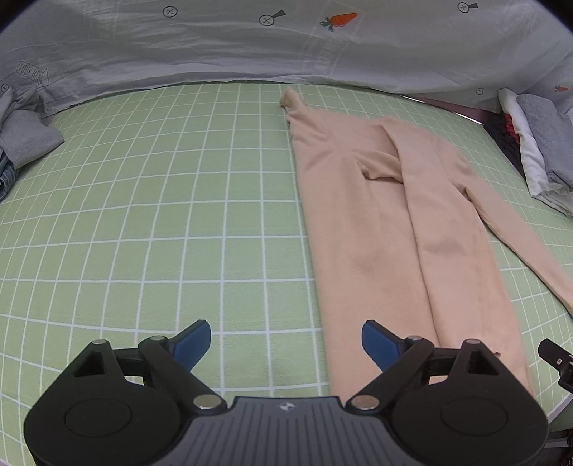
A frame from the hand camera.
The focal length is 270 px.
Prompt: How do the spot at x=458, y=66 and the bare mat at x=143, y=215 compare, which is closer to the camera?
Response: the bare mat at x=143, y=215

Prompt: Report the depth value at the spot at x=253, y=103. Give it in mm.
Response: It's roughly 392 millimeters from the lens.

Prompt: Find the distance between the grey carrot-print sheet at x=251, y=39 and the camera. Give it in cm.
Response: 38.7 centimeters or so.

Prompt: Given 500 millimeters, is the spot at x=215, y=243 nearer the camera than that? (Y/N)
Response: Y

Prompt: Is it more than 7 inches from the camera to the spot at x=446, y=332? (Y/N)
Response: Y

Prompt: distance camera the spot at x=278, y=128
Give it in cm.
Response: It's about 35.7 centimeters away.

